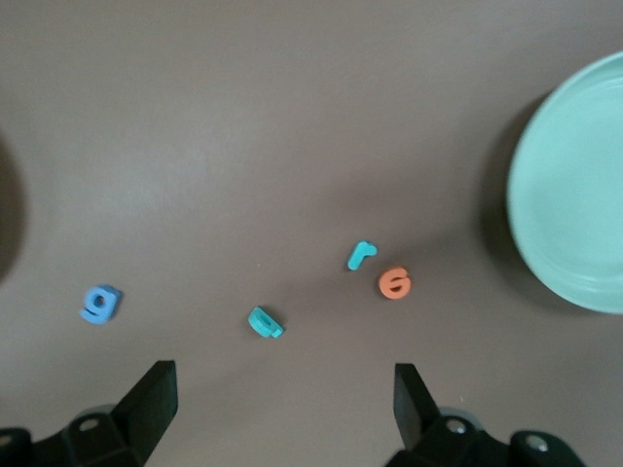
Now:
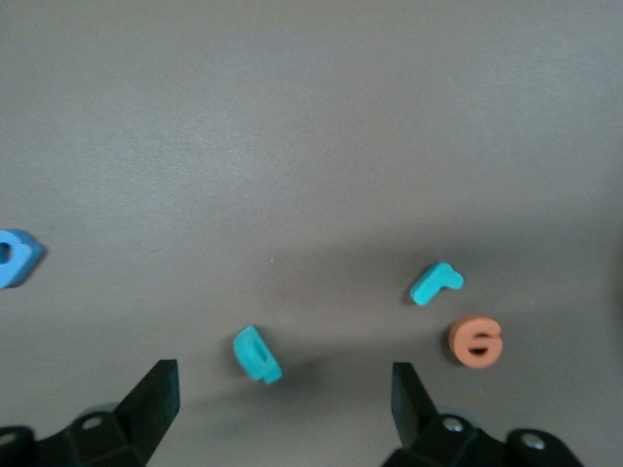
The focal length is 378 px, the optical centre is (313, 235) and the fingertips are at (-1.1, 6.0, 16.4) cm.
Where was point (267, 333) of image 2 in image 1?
[267, 308]
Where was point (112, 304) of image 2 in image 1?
[170, 314]
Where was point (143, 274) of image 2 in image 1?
[183, 292]
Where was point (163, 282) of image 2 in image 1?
[196, 294]
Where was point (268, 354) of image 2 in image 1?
[271, 320]
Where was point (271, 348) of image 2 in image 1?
[272, 316]
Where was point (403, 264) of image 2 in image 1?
[338, 247]
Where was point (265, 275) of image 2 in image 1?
[257, 275]
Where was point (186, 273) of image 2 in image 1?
[209, 286]
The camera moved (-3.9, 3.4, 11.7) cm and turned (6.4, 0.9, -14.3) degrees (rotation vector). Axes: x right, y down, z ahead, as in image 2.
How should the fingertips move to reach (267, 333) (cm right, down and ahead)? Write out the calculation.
Match in image 1: (267, 308)
Lens distortion: small
With the camera's turn undone = (267, 308) rotated by (-6.4, -0.9, 14.3) degrees = (237, 338)
Disparity in x = 237 - 267 = -30 px
Pixels from centre = 237 - 313 = -76 px
Depth = (focal length × move right - pixels from centre × move ahead) / disparity = (378 × (-3.9) - (-76) × 11.7) / (-30) = (-1474.2 - (-889.2)) / (-30) = -585 / (-30) = 19.5 cm
Right of the camera = (x - centre x) × depth / focal length = (267 - 313) × 19.5 / 378 = -2.4 cm
Down from the camera = (y - centre y) × depth / focal length = (333 - 235) × 19.5 / 378 = 5.1 cm
From the fingertips = (right, down, depth) - fingertips = (-2.4, 5.1, 19.5) - (-1.1, 6.0, 16.4) = (-1.3, -0.9, 3.1) cm
Between the fingers? no
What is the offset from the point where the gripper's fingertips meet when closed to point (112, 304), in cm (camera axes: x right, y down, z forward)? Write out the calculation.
Match in image 1: (170, 314)
Lens distortion: small
With the camera's turn undone = (170, 314) rotated by (-6.4, -0.9, 14.3) degrees = (139, 319)
Disparity in x = 139 - 112 = 27 px
Pixels from centre = 139 - 313 = -174 px
Depth = (focal length × move right - pixels from centre × move ahead) / disparity = (378 × (-3.9) - (-174) × 11.7) / 27 = (-1474.2 - (-2035.8)) / 27 = 561.6 / 27 = 20.8 cm
Right of the camera ≈ -11.2 cm
Down from the camera ≈ 3.8 cm
From the fingertips = (right, down, depth) - fingertips = (-11.2, 3.8, 20.8) - (-1.1, 6.0, 16.4) = (-10.1, -2.2, 4.4) cm
Between the fingers? no
